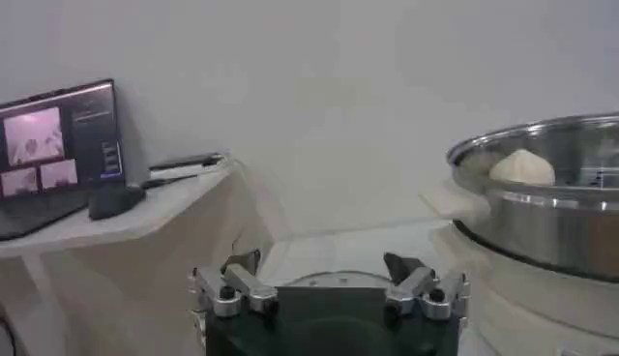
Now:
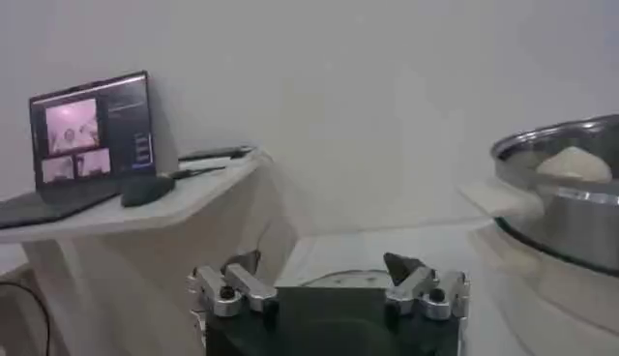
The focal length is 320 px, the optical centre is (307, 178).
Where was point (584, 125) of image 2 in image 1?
[530, 128]
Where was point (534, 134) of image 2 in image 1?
[486, 138]
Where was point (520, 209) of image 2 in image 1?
[470, 212]
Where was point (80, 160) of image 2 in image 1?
[44, 171]
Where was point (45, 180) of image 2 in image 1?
[7, 194]
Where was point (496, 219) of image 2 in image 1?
[454, 220]
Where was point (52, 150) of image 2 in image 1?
[13, 162]
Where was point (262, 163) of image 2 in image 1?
[235, 169]
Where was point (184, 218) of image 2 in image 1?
[155, 229]
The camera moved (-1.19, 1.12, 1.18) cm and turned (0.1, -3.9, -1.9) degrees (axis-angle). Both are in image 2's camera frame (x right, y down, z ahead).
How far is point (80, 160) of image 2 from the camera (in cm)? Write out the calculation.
In image 1: (44, 171)
Lens distortion: small
Corrected for the turn = (44, 171) rotated by (-0.1, 3.9, 1.9) degrees = (79, 164)
Parallax in y = 164 - 160 = 4 px, too small to triangulate
Depth by eye ≈ 78.6 cm
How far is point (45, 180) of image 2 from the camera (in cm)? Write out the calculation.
In image 1: (7, 194)
Lens distortion: small
Corrected for the turn = (7, 194) rotated by (-0.1, 3.9, 1.9) degrees = (45, 185)
Parallax in y = 185 - 180 = 5 px, too small to triangulate
Depth by eye ≈ 81.1 cm
